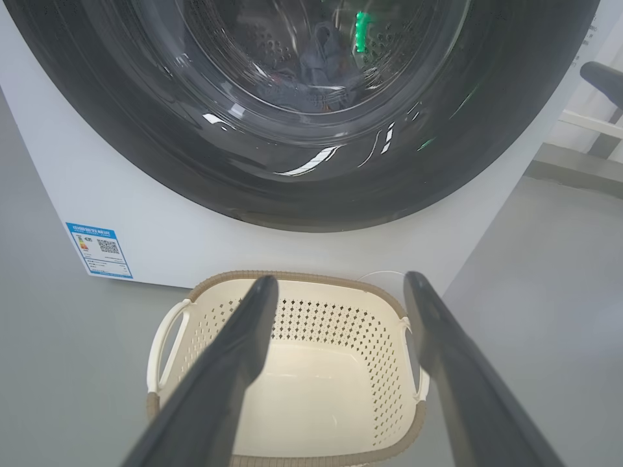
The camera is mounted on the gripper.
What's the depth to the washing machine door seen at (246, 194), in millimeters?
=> 351
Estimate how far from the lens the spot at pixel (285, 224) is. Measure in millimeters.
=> 370
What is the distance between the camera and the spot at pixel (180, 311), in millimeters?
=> 366
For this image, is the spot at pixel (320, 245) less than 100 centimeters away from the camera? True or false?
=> True
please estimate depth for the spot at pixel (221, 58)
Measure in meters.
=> 0.333
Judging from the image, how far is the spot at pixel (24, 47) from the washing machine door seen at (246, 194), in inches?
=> 9.3
